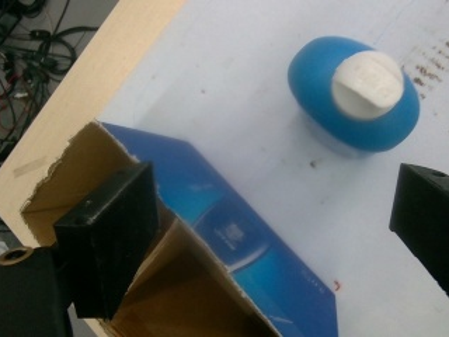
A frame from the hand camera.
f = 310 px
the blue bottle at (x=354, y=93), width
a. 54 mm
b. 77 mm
a
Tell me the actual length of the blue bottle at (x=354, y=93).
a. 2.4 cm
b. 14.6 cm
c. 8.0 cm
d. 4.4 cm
c
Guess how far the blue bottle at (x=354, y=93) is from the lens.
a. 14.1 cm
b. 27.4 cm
a
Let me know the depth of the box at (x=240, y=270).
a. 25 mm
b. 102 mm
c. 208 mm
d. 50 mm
c
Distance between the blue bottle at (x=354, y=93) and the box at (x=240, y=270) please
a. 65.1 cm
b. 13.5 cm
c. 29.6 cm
b
